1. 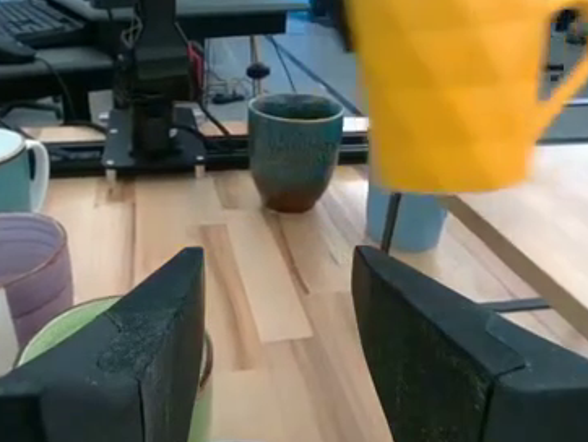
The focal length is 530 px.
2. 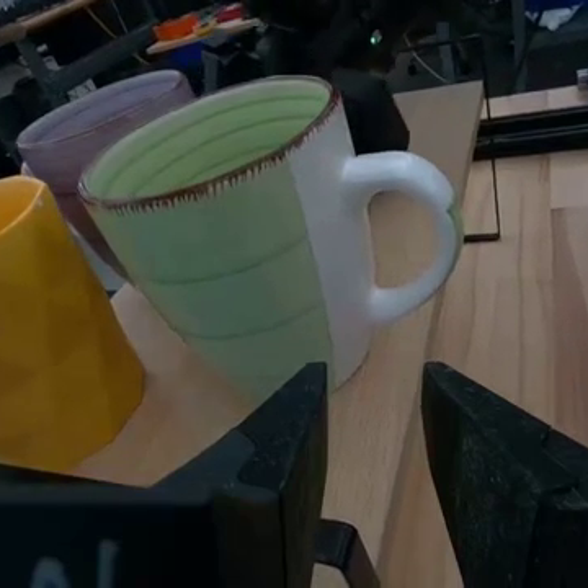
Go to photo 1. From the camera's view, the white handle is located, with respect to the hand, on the left.
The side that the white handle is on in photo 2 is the right.
